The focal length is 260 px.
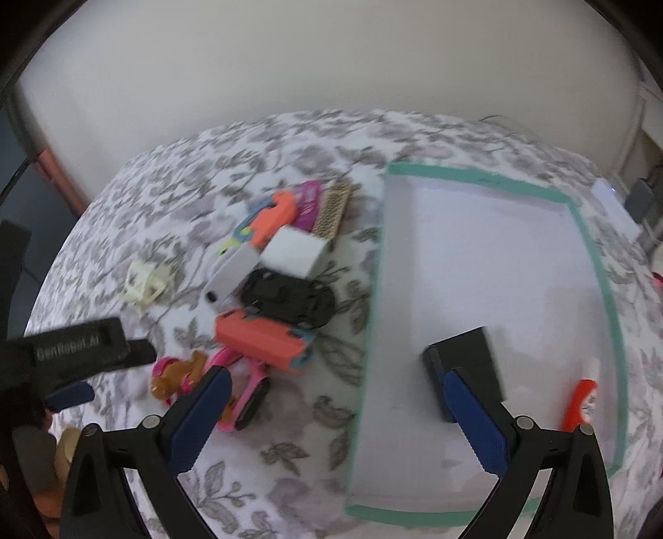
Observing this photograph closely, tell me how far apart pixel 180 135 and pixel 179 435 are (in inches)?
30.09

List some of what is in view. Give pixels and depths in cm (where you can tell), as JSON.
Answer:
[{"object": "black toy car", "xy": [289, 297], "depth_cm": 18.7}, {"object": "pink scooter", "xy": [247, 398], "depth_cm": 15.1}, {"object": "orange-and-white tube", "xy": [581, 405]}, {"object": "orange block", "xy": [260, 336], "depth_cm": 15.8}, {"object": "white box", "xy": [295, 250], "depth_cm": 20.4}, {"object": "dark block", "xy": [468, 353], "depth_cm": 13.3}]

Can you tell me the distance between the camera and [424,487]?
0.372 ft

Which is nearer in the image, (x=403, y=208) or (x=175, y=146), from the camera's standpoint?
(x=403, y=208)

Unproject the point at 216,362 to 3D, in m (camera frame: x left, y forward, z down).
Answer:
(0.089, 0.175, 0.070)

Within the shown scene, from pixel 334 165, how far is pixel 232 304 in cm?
20.9

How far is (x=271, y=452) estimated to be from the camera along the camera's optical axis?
143mm

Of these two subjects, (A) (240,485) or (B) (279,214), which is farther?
(B) (279,214)

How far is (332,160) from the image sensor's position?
31.8 cm

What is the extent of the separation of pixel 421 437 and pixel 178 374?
0.584 ft

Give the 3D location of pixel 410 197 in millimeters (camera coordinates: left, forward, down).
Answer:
(-83, 256, -78)

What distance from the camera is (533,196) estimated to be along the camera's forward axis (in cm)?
22.1

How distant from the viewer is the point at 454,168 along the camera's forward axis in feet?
0.769

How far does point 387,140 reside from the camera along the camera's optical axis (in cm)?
33.2

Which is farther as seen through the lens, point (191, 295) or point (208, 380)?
point (191, 295)

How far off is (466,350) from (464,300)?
6.1 cm

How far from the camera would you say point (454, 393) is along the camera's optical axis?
0.089 m

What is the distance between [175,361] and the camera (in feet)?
0.537
